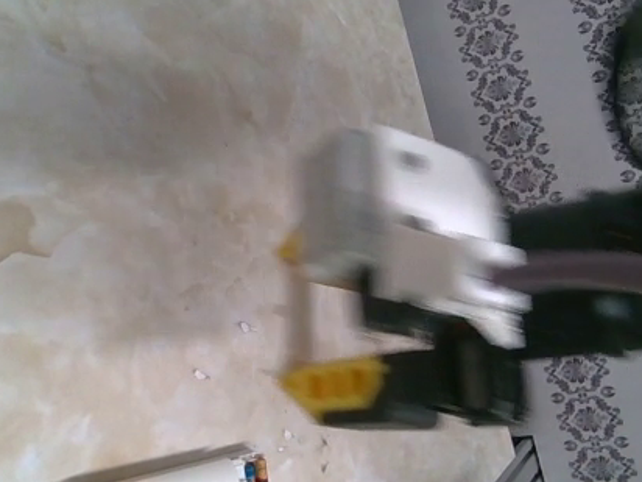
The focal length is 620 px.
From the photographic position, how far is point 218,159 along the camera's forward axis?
38.9cm

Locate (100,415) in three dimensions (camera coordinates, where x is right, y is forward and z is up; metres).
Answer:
(-0.099, 0.263, -0.079)

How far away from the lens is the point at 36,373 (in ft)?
0.794

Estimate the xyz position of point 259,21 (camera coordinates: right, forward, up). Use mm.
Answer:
(-48, 481, 168)

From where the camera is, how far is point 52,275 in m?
0.261

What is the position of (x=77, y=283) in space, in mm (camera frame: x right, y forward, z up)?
(-112, 272, -19)

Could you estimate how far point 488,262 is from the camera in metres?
0.174

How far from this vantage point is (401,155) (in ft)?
0.587

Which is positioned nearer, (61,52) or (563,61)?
(61,52)

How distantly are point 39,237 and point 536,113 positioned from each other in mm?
663

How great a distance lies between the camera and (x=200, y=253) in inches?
13.78

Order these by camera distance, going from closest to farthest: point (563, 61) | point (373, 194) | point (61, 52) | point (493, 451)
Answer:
point (373, 194), point (61, 52), point (493, 451), point (563, 61)

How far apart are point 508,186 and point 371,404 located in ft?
2.061

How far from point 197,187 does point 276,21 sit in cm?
20.6

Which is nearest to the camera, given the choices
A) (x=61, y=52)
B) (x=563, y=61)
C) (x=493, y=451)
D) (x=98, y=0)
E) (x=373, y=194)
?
(x=373, y=194)

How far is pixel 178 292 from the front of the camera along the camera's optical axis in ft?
1.070

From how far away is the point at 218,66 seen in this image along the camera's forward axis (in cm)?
41.8

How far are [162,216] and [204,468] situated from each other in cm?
13.6

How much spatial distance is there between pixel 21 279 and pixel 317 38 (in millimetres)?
390

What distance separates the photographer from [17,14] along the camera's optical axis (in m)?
0.286

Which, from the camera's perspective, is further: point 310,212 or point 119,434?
point 119,434

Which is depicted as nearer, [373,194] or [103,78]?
[373,194]

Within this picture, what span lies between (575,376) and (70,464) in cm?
66.0
